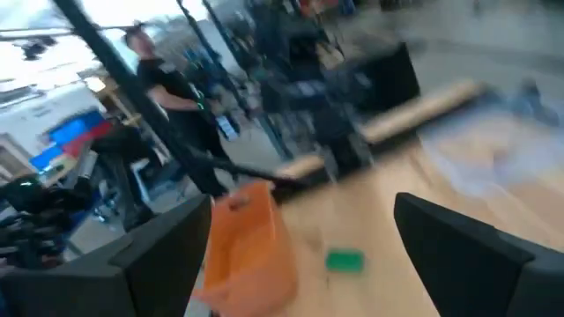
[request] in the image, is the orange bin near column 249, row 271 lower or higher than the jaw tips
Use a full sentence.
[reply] In the image, the orange bin near column 249, row 271 appears lower than the jaw tips.
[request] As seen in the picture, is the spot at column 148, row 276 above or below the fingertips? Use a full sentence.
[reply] The spot at column 148, row 276 appears below the fingertips in the picture.
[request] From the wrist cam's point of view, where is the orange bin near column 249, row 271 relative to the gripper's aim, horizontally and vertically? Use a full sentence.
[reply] Depth aside, aligning with the orange bin needs a move of 2.3in left and 10.4in down.
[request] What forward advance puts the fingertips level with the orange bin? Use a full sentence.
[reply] Projected onto the approach axis, the distance from the fingertips to the orange bin comes to 9.8in.
